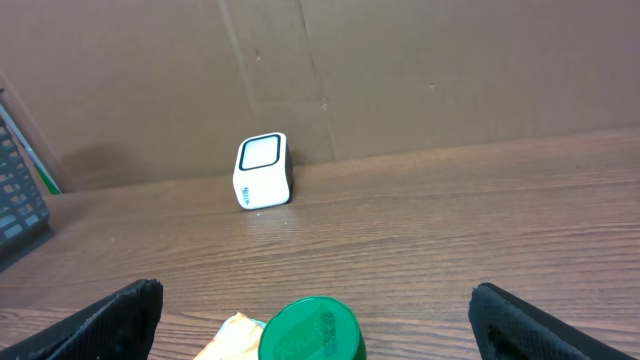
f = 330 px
Tell me which of the surface at (x=373, y=165) and the surface at (x=583, y=308) sits nearer to the lens. the surface at (x=583, y=308)
The surface at (x=631, y=211) nearer to the lens than the surface at (x=294, y=206)? True or false? true
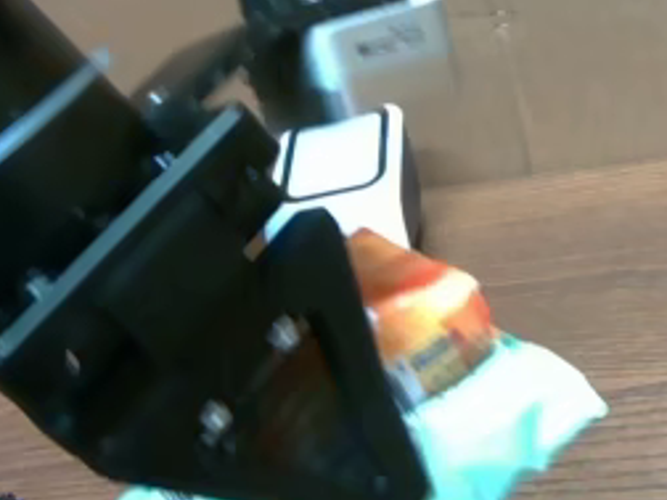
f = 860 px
Tell me which of the surface at (x=647, y=263) and the surface at (x=165, y=263) sits nearer to the lens. the surface at (x=165, y=263)
The surface at (x=6, y=223) nearer to the lens than the surface at (x=493, y=75)? True or false? true
